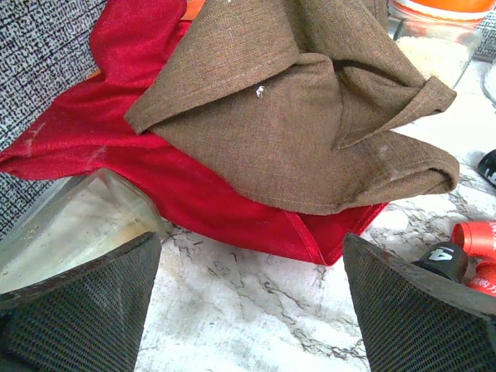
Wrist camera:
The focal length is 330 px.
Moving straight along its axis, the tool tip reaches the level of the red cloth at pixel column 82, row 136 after 11.4 cm.
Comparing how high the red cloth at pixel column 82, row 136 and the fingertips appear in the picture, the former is higher.
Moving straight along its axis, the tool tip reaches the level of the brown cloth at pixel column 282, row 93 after 13.2 cm.
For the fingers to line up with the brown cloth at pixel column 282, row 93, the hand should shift 2.8 cm to the right.
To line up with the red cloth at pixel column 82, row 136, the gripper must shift left.
